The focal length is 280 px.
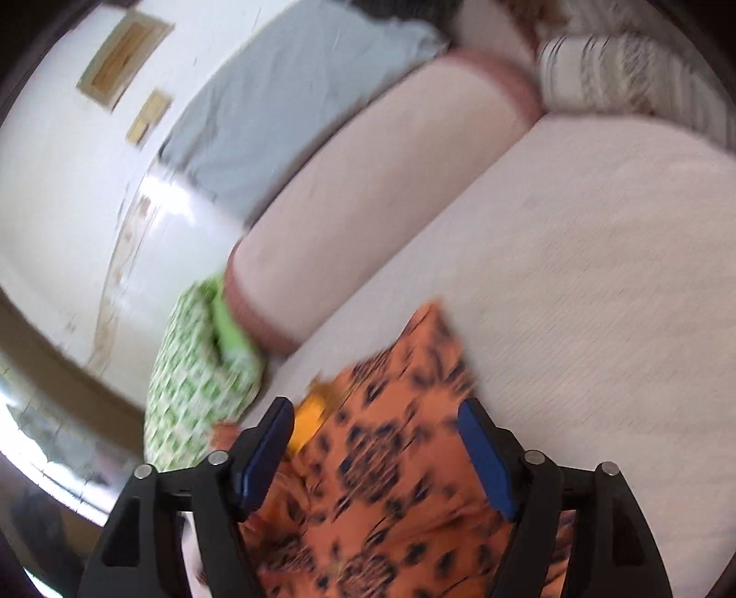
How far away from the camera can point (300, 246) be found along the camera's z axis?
466 mm

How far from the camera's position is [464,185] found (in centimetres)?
41.2

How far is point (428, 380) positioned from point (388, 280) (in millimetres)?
216

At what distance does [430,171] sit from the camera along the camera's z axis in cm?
40.5

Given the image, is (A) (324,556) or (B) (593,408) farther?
(A) (324,556)

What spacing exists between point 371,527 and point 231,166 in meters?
0.66

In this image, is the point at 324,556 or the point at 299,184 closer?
the point at 324,556

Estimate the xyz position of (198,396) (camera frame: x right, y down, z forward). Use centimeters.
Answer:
(-32.4, 13.8, 44.3)

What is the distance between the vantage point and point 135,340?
806 mm

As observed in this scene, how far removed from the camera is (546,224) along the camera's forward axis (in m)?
0.23

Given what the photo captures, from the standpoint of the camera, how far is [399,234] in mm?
451

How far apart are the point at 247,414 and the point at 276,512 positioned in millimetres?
298

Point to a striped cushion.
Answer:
[635, 69]

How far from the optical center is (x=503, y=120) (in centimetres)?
35.6

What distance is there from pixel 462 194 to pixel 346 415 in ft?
1.18

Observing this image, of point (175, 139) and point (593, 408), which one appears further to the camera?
point (175, 139)

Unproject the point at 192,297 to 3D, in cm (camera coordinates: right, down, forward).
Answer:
(-44.0, -6.2, 59.2)

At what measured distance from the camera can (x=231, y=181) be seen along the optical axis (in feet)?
1.65
